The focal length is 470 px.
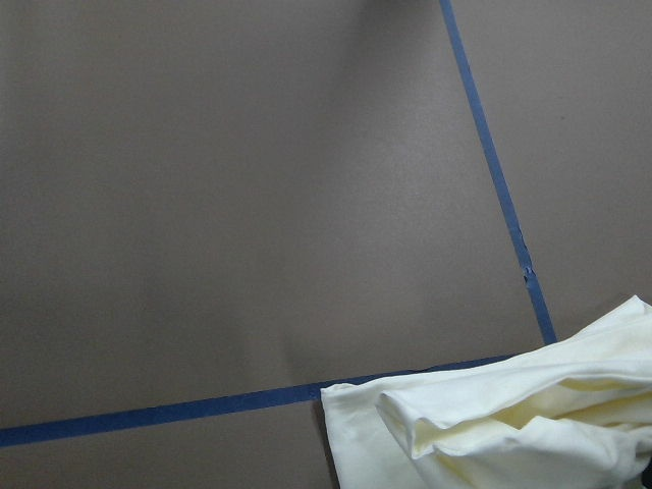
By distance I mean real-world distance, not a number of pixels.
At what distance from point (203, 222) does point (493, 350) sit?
0.215 m

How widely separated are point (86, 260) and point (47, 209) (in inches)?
1.83

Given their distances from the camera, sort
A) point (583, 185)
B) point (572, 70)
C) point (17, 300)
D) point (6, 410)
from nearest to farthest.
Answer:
point (6, 410) < point (17, 300) < point (583, 185) < point (572, 70)

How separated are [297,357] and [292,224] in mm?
92

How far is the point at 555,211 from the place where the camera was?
14.34 inches

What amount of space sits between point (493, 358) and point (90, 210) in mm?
288

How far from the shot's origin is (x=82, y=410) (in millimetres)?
277

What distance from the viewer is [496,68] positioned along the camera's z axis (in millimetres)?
407

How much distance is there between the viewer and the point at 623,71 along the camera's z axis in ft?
1.393

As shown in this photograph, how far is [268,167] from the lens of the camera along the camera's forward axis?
347 millimetres

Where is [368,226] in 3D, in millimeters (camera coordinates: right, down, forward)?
(30, -15, 340)

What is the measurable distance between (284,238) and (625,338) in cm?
23.5

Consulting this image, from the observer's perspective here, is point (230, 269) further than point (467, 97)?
No

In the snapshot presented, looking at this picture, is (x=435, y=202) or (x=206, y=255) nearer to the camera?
(x=206, y=255)

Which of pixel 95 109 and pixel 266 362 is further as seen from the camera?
pixel 95 109

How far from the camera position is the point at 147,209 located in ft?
1.067

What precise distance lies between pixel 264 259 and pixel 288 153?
3.36 inches

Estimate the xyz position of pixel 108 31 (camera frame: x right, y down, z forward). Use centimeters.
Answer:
(-17.2, -17.1, 37.3)

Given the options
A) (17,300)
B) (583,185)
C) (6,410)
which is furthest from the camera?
(583,185)

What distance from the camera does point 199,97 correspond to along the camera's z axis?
361 millimetres

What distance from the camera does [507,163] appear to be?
374mm

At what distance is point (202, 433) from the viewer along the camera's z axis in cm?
28.0

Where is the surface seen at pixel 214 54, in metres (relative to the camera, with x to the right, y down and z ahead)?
(-0.089, -0.153, 0.377)
